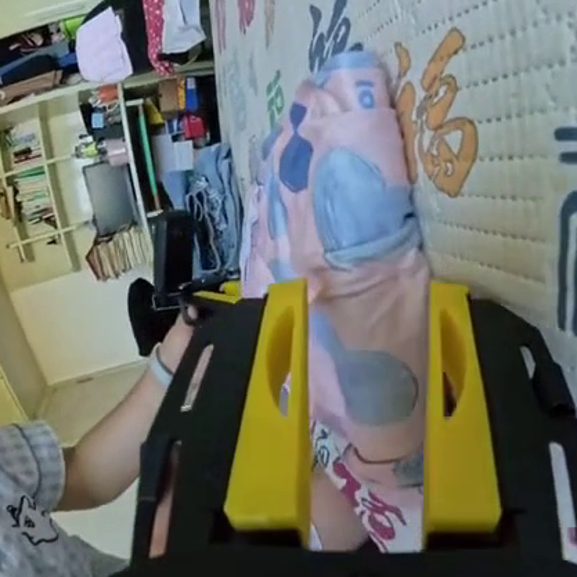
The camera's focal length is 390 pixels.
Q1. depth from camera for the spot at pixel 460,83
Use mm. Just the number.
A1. 109

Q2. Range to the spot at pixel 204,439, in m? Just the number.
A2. 0.077

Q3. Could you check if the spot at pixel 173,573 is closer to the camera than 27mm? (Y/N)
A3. N

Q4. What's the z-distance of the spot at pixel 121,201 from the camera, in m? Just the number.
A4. 2.474

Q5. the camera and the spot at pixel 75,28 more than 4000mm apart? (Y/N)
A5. N

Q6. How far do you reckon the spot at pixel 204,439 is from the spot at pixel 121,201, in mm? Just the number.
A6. 2706

